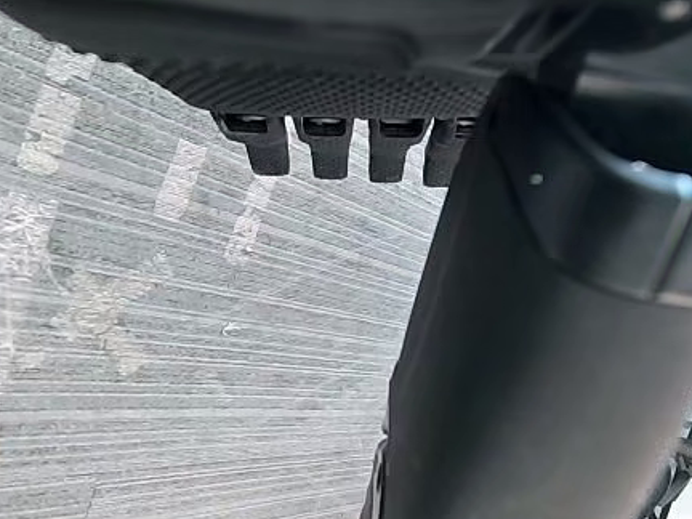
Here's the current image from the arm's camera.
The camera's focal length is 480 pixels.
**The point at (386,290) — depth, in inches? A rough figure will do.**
approx. 37 inches

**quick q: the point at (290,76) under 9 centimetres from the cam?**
yes

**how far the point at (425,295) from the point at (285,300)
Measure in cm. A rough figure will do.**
approx. 76 centimetres

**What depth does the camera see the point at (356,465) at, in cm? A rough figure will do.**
approx. 101 centimetres

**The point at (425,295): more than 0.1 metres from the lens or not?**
no

